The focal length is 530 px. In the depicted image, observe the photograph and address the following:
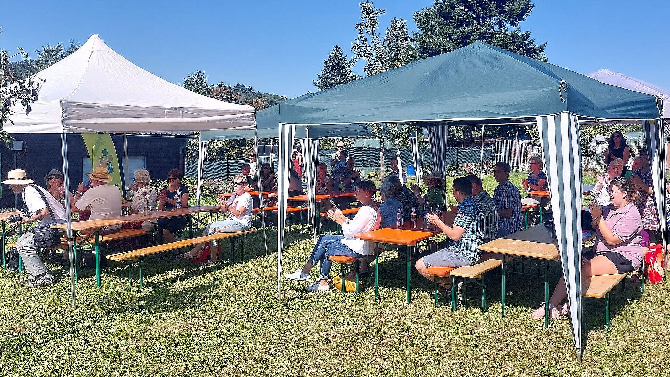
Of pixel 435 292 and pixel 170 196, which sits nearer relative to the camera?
pixel 435 292

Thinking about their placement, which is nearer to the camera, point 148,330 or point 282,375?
point 282,375

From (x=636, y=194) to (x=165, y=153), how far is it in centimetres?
1701

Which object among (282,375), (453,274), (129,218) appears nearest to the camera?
(282,375)

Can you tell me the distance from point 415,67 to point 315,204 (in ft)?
12.6

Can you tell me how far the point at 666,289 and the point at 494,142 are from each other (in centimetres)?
2762

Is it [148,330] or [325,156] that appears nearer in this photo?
[148,330]

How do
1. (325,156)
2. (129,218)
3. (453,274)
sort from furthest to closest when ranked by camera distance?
1. (325,156)
2. (129,218)
3. (453,274)

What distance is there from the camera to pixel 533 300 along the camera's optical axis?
5.03 metres

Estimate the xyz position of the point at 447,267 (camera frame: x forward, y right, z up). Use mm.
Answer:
(4754, 1015, -716)

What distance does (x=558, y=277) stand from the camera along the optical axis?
5.87m

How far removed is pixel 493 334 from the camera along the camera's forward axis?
13.9 ft

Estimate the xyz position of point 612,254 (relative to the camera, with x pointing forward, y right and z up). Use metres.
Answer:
(4.57, 2.41, -0.57)

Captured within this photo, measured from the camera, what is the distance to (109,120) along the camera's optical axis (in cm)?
546

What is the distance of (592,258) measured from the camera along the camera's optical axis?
4695 mm

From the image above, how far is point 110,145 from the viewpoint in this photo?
10.3m

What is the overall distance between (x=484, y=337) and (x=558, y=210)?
1.19m

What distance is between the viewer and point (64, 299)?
5277mm

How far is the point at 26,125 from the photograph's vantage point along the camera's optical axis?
5562mm

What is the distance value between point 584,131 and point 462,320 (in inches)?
915

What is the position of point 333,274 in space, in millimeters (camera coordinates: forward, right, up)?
(6164, -18, -1002)

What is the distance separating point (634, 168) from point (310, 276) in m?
4.81

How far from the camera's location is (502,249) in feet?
14.3
